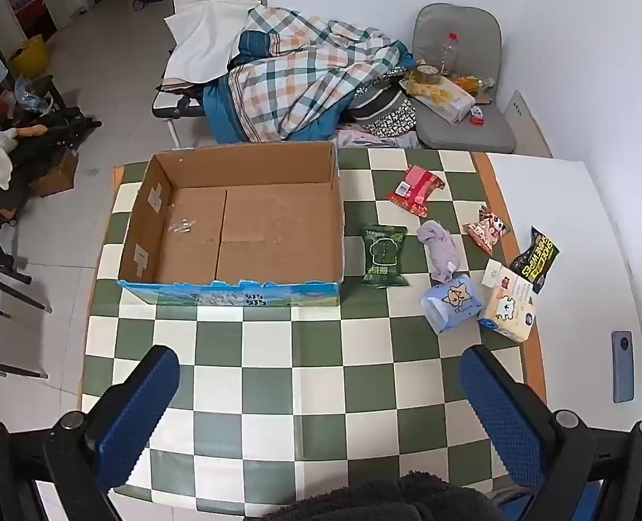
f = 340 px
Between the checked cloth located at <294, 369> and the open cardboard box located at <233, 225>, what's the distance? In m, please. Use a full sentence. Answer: The 3D distance between the checked cloth located at <294, 369> and the open cardboard box located at <233, 225> comes to 0.269 m.
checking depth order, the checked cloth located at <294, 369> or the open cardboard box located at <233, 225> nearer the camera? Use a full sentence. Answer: Comparing the checked cloth located at <294, 369> with the open cardboard box located at <233, 225>, the nearer to the camera is the checked cloth.
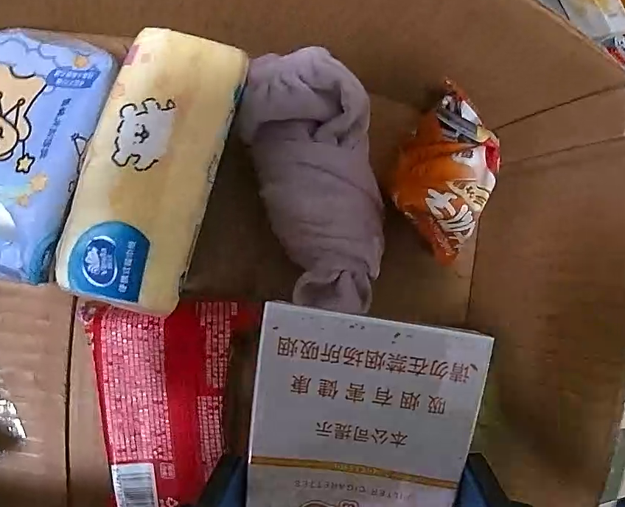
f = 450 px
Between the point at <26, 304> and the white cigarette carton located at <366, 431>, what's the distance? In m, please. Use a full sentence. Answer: The 3D distance between the point at <26, 304> and the white cigarette carton located at <366, 431> comes to 0.155 m.
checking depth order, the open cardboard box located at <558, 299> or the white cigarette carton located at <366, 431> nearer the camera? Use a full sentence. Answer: Comparing the open cardboard box located at <558, 299> with the white cigarette carton located at <366, 431>, the nearer to the camera is the white cigarette carton.
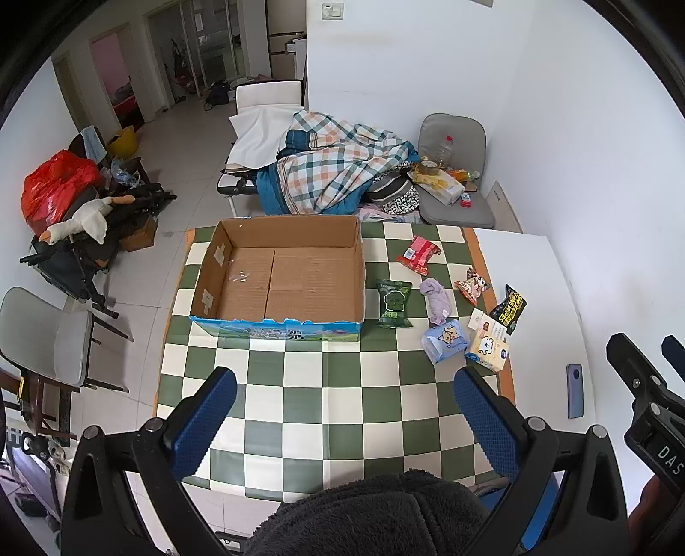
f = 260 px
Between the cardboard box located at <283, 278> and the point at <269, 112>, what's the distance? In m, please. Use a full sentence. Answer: The 3D distance between the cardboard box located at <283, 278> and the point at <269, 112> comes to 1.084 m.
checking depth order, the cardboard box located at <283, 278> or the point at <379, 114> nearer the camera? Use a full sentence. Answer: Comparing the cardboard box located at <283, 278> with the point at <379, 114>, the nearer to the camera is the cardboard box located at <283, 278>.
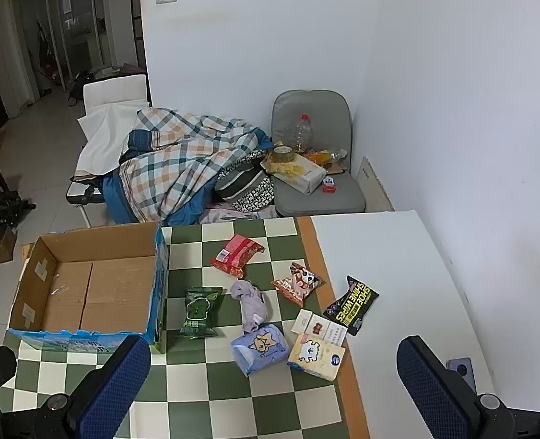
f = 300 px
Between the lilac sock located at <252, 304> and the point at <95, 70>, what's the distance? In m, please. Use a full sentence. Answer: The 3D distance between the lilac sock located at <252, 304> and the point at <95, 70> comes to 4.217 m.
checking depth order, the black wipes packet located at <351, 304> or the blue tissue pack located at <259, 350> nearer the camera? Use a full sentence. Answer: Comparing the black wipes packet located at <351, 304> with the blue tissue pack located at <259, 350>, the nearer to the camera is the blue tissue pack.
